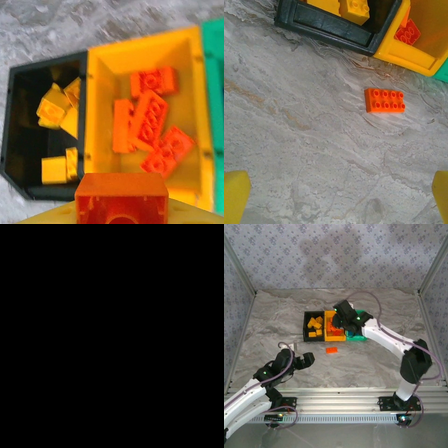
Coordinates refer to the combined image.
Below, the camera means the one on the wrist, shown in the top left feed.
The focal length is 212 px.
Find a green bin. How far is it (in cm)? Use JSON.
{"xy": [215, 108], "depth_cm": 18.1}
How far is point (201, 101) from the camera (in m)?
0.19
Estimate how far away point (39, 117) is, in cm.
31.7
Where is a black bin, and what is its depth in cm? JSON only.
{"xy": [7, 135], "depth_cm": 26.4}
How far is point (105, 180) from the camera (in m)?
0.08
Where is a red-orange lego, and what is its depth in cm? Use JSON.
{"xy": [121, 216], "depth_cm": 7.1}
